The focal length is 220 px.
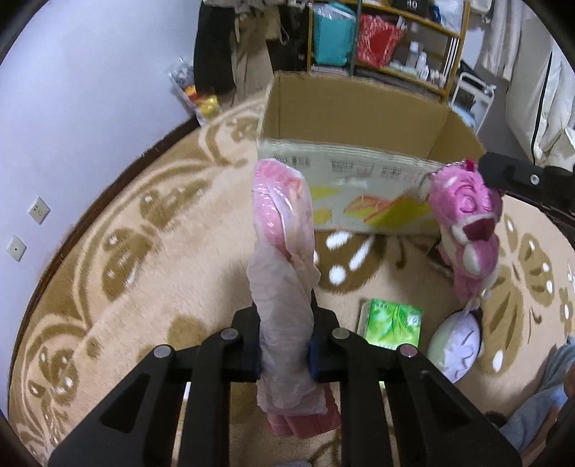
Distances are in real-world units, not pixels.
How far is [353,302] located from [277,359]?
5.44 inches

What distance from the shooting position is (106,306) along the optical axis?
182mm

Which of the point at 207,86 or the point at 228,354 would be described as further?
the point at 207,86

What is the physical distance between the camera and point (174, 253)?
210mm

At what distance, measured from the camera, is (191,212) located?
0.764ft

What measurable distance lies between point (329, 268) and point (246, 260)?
0.081 metres

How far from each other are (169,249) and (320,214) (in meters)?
0.158

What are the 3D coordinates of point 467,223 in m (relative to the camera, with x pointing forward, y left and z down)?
(0.090, -0.100, -0.006)

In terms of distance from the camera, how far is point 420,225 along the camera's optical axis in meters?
0.209

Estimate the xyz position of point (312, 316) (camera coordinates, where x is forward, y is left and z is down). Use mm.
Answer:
(88, -12, 34)

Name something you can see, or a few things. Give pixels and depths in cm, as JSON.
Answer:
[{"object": "green tissue pack", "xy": [392, 323], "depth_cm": 15.3}, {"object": "open cardboard box", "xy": [359, 118], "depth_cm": 25.0}, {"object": "pink plush bear", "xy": [467, 230], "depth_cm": 9.1}, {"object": "beige patterned rug", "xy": [162, 252], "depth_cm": 20.7}, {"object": "lilac round plush", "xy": [456, 345], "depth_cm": 11.3}]

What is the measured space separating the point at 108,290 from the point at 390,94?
0.412 metres

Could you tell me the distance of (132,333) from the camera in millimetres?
161

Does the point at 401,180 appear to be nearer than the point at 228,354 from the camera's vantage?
No

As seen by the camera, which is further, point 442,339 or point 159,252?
point 159,252

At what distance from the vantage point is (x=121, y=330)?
0.525 feet

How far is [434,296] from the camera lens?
7.54 inches

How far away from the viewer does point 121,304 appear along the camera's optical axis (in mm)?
174
